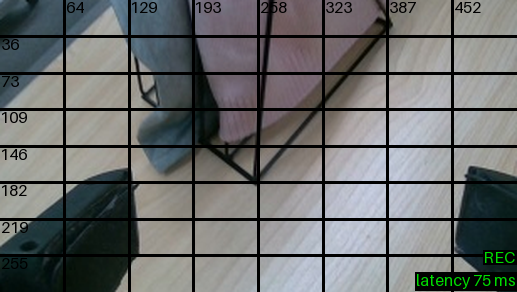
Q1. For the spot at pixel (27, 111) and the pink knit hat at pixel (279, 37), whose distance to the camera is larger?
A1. spot at pixel (27, 111)

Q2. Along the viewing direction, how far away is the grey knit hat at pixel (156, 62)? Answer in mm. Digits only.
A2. 216

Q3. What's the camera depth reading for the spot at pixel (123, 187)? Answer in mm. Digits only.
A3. 86

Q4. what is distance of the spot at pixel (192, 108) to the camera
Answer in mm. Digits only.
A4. 276

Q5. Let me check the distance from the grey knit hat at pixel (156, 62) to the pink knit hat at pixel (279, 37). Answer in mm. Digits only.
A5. 81

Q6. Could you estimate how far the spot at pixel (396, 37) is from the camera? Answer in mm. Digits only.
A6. 326

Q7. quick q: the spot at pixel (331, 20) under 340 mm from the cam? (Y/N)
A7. Y

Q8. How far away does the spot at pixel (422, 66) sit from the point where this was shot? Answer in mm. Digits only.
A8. 305

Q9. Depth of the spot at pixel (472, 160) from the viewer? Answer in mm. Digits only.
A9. 259

